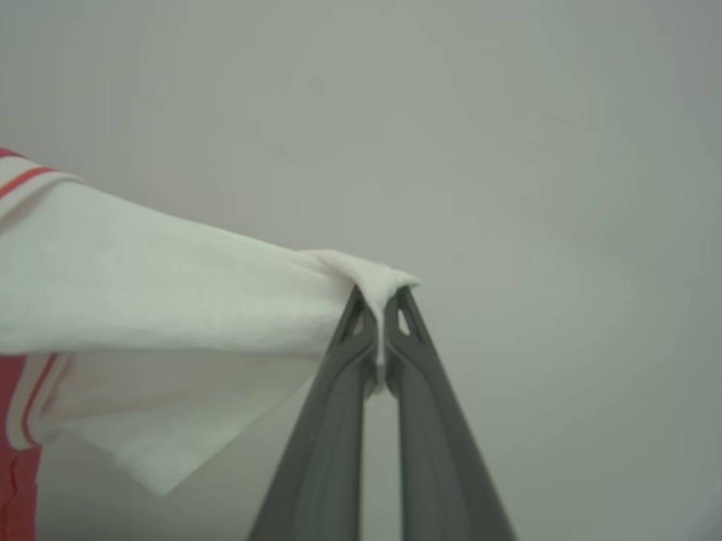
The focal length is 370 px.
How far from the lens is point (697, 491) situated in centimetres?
51.7

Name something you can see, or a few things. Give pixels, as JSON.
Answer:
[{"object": "garment", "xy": [125, 285]}]

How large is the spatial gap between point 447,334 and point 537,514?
335 mm

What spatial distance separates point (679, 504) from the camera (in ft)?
1.72

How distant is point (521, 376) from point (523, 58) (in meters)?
0.34

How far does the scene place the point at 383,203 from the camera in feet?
1.18

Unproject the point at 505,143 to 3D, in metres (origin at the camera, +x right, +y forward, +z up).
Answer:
(0.139, 0.346, 0.123)

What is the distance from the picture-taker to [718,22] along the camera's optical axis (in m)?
0.31

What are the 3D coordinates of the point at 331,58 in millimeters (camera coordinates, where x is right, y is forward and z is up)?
(-26, 319, 185)

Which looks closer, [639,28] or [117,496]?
[639,28]

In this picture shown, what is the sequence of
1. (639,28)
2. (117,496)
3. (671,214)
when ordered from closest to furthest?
(639,28) → (671,214) → (117,496)

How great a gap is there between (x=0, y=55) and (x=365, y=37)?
314 mm

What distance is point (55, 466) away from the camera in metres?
0.43

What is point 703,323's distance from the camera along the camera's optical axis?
1.374 feet

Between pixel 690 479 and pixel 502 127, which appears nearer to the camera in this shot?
pixel 502 127

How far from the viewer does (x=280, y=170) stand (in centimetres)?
34.6

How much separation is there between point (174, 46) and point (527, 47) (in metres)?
0.31

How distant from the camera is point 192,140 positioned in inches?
13.19
